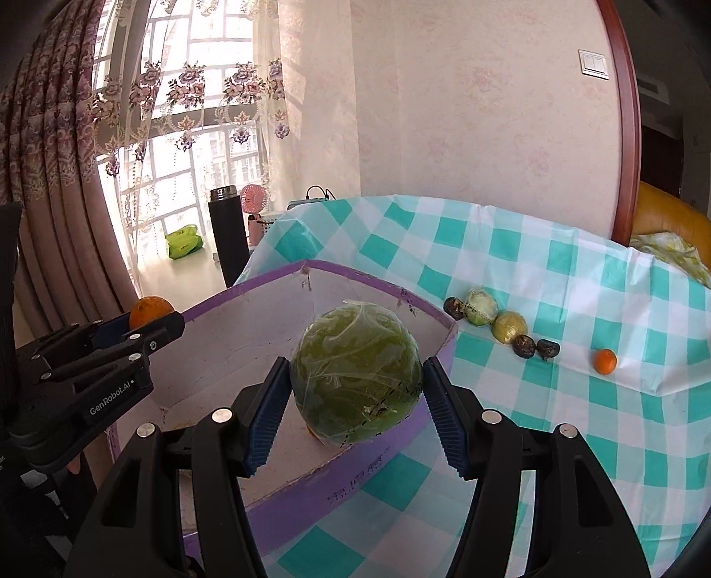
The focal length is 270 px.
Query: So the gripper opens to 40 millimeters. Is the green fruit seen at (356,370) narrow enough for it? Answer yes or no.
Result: no
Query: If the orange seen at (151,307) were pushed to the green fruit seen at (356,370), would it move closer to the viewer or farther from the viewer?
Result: closer
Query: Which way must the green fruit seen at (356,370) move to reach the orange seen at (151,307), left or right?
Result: left
